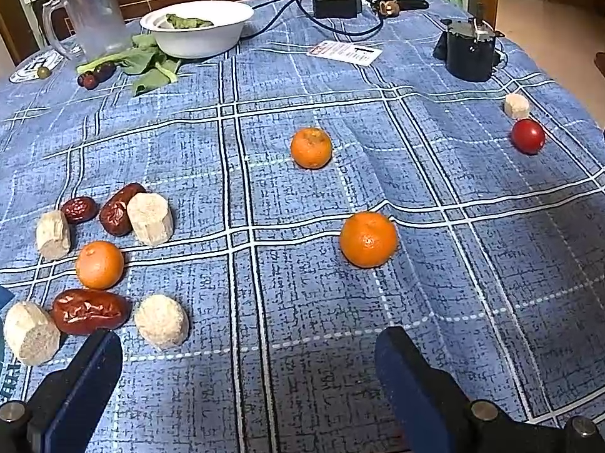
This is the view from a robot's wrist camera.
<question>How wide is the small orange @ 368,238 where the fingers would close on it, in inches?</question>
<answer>1.3 in</answer>
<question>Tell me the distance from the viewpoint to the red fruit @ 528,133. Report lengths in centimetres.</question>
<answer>25.5 cm</answer>
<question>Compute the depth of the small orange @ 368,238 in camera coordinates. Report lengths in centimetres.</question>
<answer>21.0 cm</answer>
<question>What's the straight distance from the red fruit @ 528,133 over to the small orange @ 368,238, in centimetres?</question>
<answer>19.5 cm</answer>
